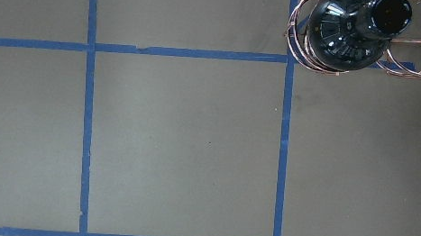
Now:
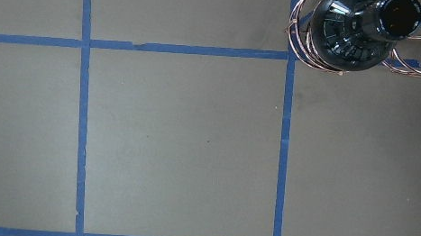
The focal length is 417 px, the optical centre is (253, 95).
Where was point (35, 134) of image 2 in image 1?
[41, 136]
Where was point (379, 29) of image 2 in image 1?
[371, 27]
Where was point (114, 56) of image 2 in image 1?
[119, 59]
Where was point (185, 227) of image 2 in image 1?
[186, 227]
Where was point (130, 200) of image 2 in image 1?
[133, 200]
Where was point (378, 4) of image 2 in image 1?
[369, 3]
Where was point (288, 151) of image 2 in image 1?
[288, 152]
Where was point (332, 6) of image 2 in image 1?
[328, 8]
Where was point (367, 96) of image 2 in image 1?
[364, 98]
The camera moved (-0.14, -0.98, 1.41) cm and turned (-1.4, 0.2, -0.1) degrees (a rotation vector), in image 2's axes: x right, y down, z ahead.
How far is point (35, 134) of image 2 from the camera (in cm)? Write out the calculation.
Same point in image 1: (41, 136)
Lens distortion: small
With the camera's turn undone = (41, 136) rotated by (1.4, -0.2, 0.1) degrees = (40, 125)
Shift in y = 125 - 134 = -9 px, too small to triangulate
Depth ≈ 50.6 cm
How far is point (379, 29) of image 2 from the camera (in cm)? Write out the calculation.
Same point in image 1: (371, 27)
Lens distortion: small
With the camera's turn undone = (371, 27) rotated by (1.4, -0.2, 0.1) degrees = (370, 17)
Shift in y = 17 - 29 = -12 px
Pixels from centre = 17 - 95 = -78 px
Depth = (focal length · move down - pixels from centre · move ahead) / shift = (417 · (-0.98) - (-78) · 1.41) / (-12) = (-408.66 - (-109.98)) / (-12) = -298.68 / (-12) = 24.9 cm
